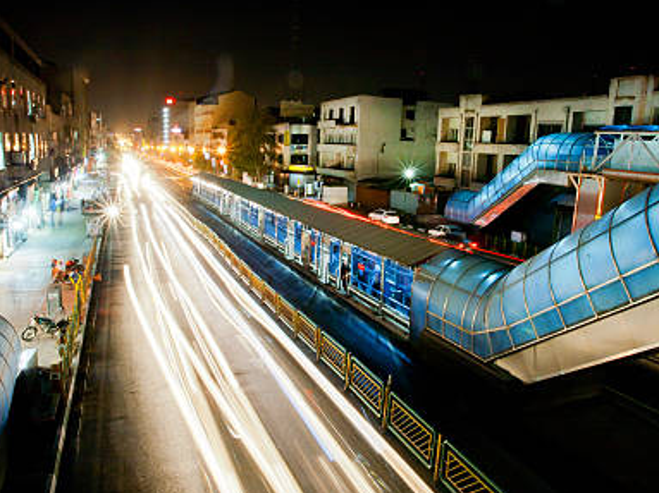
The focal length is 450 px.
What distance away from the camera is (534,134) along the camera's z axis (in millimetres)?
32849

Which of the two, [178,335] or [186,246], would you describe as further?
[186,246]

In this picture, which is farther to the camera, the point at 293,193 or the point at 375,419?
the point at 293,193

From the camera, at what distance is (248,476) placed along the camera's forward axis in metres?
9.17

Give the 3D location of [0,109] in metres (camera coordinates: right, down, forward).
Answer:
(-17.49, -7.33, 23.59)

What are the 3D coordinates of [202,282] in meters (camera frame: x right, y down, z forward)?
(-6.05, 1.69, 21.42)

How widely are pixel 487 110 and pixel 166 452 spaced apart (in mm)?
35069

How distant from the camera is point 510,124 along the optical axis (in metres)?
35.7

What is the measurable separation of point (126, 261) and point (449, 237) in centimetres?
1942

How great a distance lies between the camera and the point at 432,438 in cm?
903

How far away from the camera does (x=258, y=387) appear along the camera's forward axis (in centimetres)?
1241

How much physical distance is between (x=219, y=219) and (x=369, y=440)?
33577 millimetres

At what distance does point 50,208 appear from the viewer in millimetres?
39653

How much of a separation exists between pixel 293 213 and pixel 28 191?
721 inches

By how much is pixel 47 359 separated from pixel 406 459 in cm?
1097

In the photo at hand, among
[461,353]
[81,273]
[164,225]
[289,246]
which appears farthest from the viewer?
[164,225]

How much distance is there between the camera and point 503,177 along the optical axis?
86.5 feet

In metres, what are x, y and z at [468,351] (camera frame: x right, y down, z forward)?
(3.85, 2.90, 12.75)

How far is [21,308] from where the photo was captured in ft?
57.7

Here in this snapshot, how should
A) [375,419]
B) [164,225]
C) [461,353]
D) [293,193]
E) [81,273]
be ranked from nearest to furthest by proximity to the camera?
[375,419] → [461,353] → [81,273] → [164,225] → [293,193]

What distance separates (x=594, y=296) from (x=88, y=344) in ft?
47.9

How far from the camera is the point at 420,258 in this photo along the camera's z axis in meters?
14.8

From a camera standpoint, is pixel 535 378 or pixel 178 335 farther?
pixel 178 335
